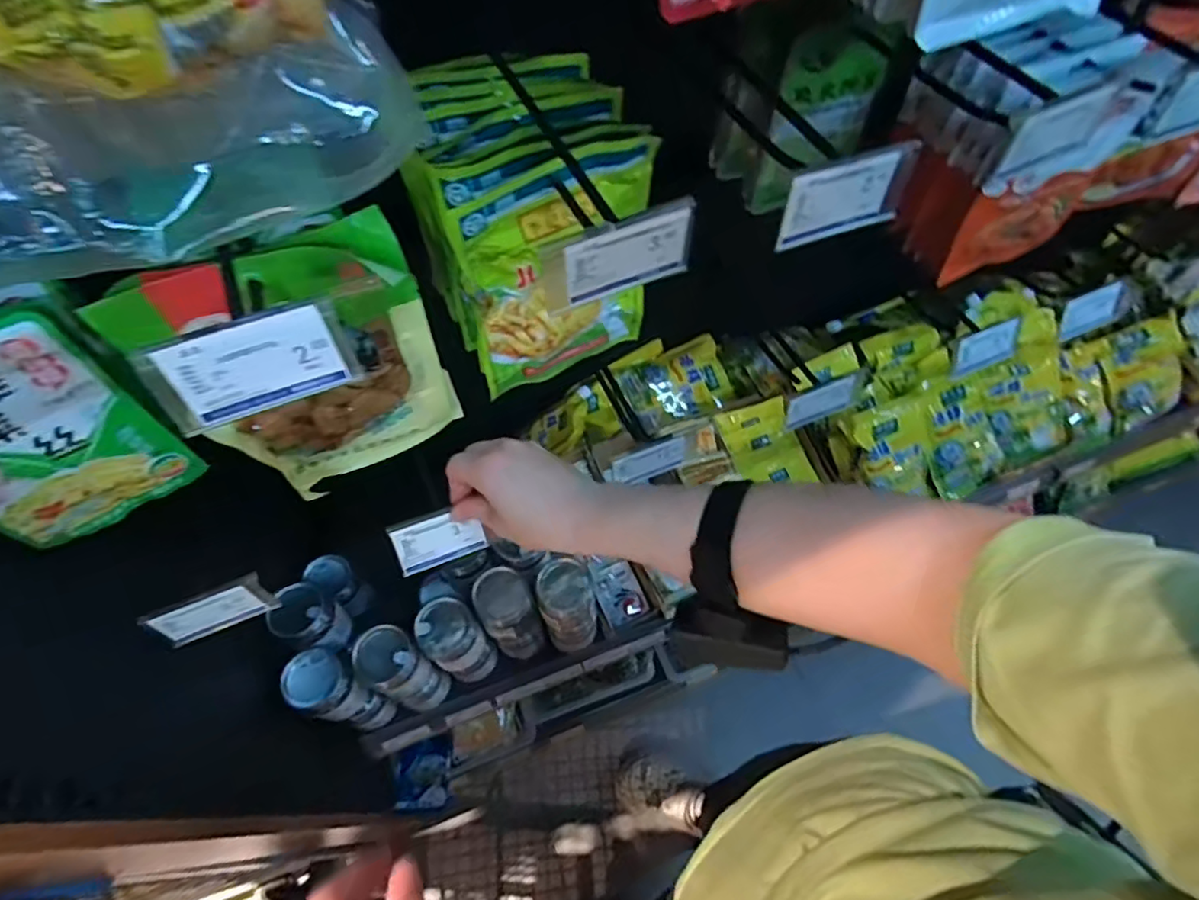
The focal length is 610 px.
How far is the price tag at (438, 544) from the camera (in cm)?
47.1
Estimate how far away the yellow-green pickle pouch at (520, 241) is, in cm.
43.1
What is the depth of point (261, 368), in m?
0.26
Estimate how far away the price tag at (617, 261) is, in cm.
30.2
